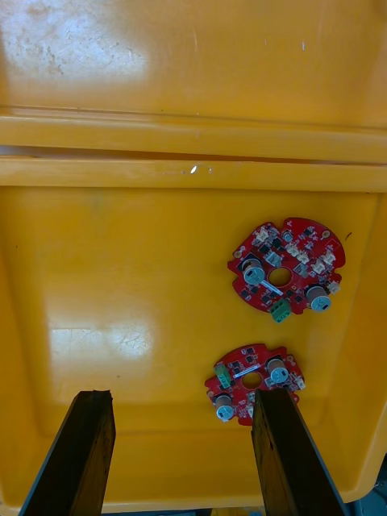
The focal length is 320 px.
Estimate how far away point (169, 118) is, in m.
0.218
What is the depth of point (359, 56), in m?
0.213
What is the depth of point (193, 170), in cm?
17.2
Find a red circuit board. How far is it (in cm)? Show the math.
Location: (310, 243)
Opposite edges: (239, 294), (336, 235)
Size in the image = sqrt((336 - 239)**2 + (294 - 235)**2) = 114 px
Real size ~ 9.1 cm
Depth = focal length * real size / size in the image = 320 * 9.1 / 114 = 25.5 cm
